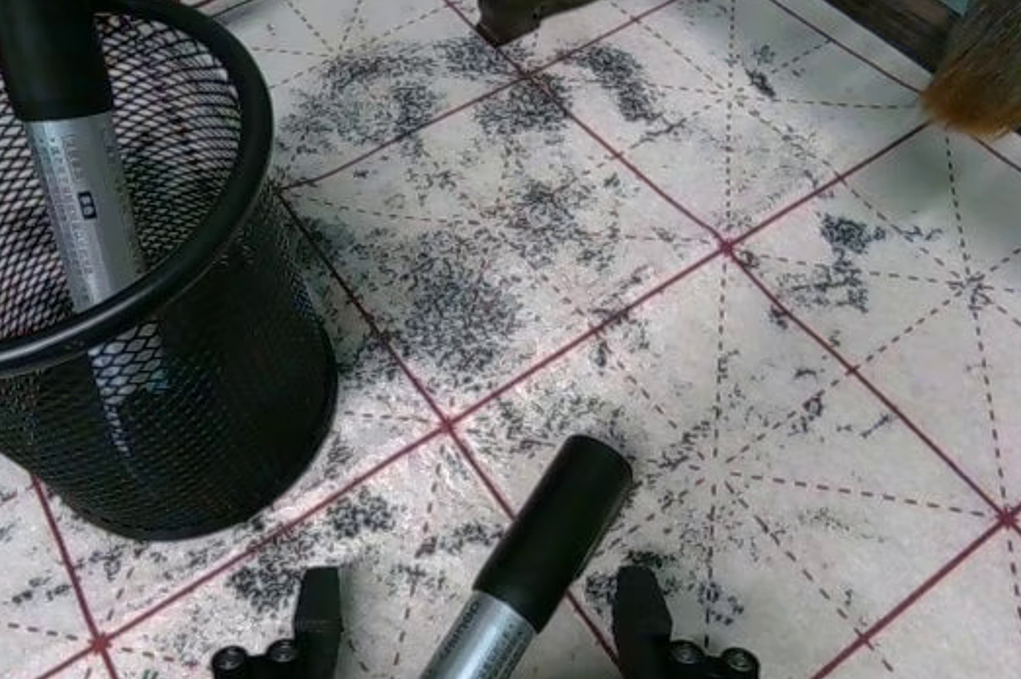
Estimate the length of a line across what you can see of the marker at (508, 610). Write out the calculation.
Real size ≈ 1.7 cm
Opposite edges: (475, 589), (539, 630)
Apparent size = sqrt((539 - 475)^2 + (630 - 589)^2) = 76 px
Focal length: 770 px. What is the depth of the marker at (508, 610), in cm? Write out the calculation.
Depth = focal length * real size / apparent size = 770 * 1.7 / 76 = 17.2 cm
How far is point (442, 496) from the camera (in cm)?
19.8
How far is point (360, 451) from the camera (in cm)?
20.5
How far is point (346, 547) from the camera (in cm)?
19.3
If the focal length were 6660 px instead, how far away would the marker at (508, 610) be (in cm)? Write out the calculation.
Depth = focal length * real size / apparent size = 6660 * 1.7 / 76 = 149.0 cm
